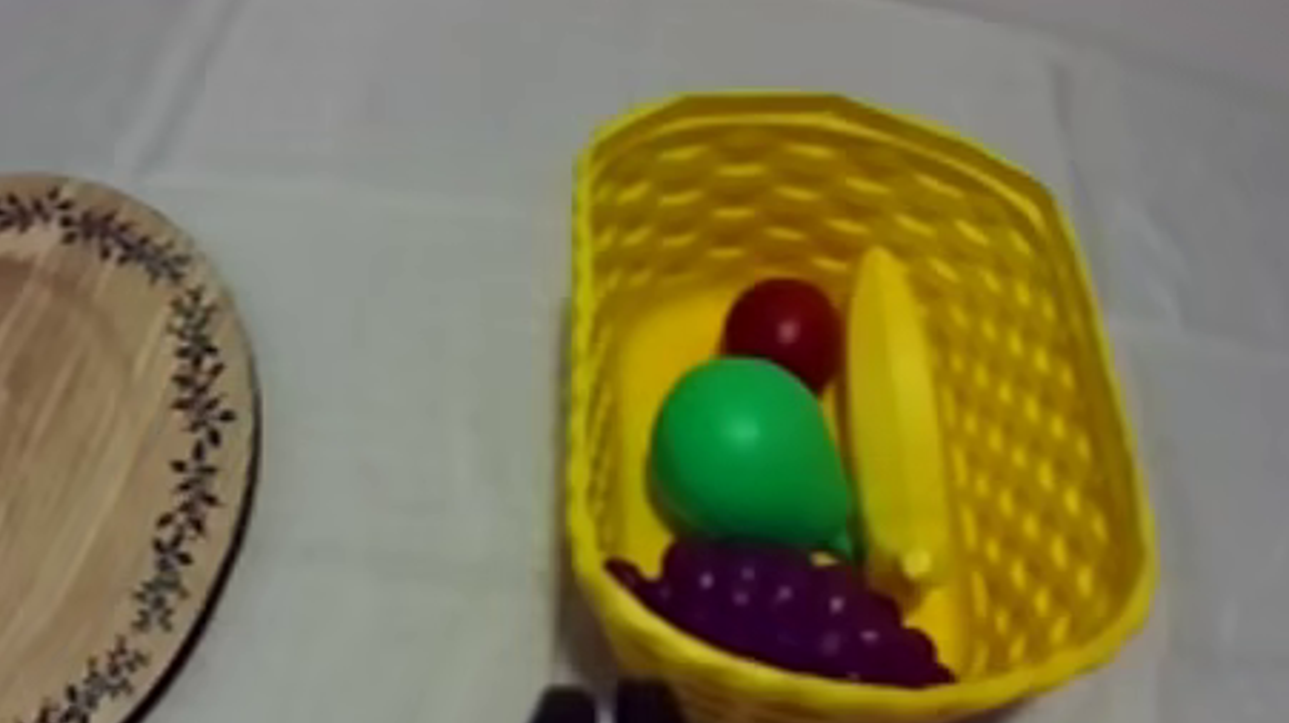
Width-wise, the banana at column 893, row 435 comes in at 3.4 centimeters.
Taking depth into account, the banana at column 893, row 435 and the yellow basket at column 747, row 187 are 10.8 centimeters apart.
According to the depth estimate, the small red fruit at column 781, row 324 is 40.7 centimeters from the camera.
